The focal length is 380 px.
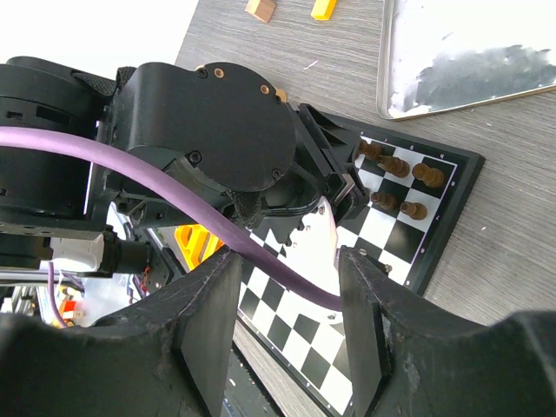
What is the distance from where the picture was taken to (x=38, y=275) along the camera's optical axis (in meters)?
0.924

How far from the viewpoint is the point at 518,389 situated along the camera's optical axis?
0.033 meters

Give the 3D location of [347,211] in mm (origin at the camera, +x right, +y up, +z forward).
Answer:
(47, -2, 248)

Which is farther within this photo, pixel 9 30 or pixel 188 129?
pixel 9 30

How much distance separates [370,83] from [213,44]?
0.401 meters

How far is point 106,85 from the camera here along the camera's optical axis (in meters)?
0.207

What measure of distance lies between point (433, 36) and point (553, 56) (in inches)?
4.57

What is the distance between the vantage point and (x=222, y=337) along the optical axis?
0.373 ft

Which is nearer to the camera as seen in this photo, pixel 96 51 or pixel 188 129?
pixel 188 129

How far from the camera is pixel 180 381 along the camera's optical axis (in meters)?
0.073

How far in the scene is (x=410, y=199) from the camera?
0.341 m

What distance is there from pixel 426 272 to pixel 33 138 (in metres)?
0.295

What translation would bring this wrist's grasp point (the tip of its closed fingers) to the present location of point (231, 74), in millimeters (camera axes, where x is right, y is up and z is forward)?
(-23, 73, 7)

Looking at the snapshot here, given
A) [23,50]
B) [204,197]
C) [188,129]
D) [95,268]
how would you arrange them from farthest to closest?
[23,50]
[95,268]
[204,197]
[188,129]

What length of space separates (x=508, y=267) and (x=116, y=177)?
0.936 feet

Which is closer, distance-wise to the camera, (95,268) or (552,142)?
(552,142)

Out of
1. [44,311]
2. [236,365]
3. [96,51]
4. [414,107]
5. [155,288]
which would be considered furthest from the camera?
[44,311]

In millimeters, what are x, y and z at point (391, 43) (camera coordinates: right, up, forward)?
(125, 182, 406)

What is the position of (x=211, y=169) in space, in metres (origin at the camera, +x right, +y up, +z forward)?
(-0.025, 0.015, 0.144)

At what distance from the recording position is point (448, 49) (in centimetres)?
35.3

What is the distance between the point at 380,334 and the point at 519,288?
0.266 m

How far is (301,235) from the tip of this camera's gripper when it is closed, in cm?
11.5

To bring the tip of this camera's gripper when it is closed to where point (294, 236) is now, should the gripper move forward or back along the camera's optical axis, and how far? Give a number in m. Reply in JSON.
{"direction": "forward", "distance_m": 0.122}

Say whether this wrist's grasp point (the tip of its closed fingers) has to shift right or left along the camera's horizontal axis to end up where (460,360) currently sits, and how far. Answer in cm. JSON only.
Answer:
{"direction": "right", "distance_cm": 1.8}

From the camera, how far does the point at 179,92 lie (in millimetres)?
144

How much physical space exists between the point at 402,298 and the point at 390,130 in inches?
12.29

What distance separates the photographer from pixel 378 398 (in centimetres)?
7.5
